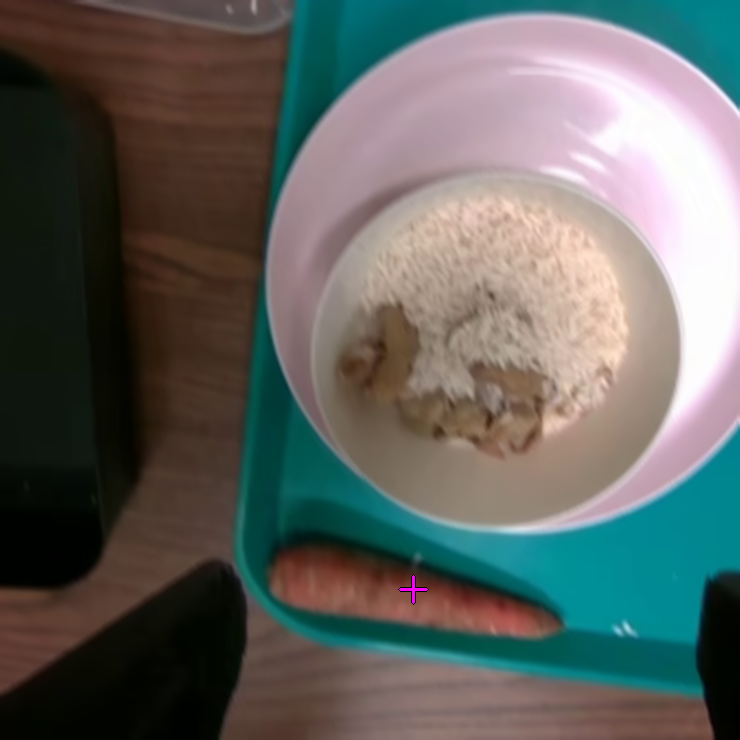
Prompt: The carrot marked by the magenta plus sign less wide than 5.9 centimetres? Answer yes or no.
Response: Yes

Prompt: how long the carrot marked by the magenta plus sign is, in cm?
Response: 12.0

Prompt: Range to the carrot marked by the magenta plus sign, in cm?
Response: 28.8

